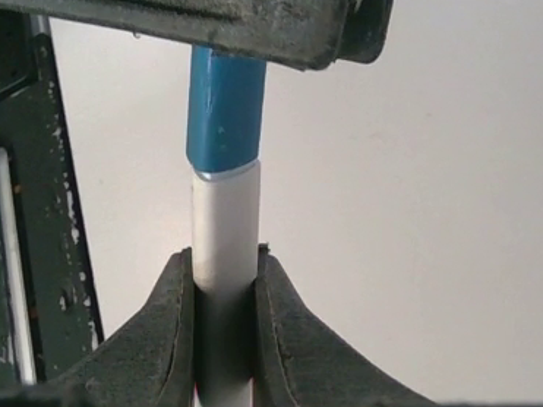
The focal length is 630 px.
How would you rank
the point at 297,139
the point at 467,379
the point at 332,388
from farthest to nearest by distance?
the point at 297,139
the point at 467,379
the point at 332,388

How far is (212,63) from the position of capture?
98mm

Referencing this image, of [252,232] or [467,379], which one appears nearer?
[252,232]

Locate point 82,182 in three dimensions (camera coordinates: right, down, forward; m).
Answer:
(-0.130, -0.015, 0.427)

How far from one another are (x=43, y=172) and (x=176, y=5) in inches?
15.30

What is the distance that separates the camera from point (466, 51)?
36.5 centimetres

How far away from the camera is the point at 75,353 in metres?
0.388

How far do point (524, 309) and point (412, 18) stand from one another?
7.13 inches

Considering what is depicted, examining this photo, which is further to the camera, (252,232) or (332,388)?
(252,232)

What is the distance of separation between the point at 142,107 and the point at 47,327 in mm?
159

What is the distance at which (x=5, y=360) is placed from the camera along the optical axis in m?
0.401

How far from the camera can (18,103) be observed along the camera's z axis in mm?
468

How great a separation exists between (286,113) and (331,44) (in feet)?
1.029

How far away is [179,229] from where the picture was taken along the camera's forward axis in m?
0.391

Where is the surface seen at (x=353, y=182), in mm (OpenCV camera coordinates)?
(46, -12, 364)

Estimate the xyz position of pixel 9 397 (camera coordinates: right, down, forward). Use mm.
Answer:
(-15, 11, 34)

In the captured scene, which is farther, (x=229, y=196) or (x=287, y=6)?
(x=229, y=196)

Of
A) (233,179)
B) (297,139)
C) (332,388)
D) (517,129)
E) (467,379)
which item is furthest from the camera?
(297,139)

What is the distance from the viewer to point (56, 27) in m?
0.482

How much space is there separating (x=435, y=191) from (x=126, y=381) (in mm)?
292

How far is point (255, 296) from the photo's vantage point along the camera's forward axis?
4.58 inches

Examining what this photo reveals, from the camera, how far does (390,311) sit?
33.6 cm

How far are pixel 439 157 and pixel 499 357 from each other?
0.358 ft
